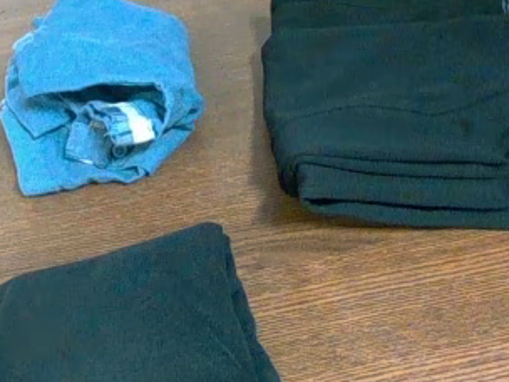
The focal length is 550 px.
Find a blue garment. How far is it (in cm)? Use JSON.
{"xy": [102, 103], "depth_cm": 31.1}
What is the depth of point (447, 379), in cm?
22.5
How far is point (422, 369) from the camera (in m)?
0.229
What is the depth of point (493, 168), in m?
0.268
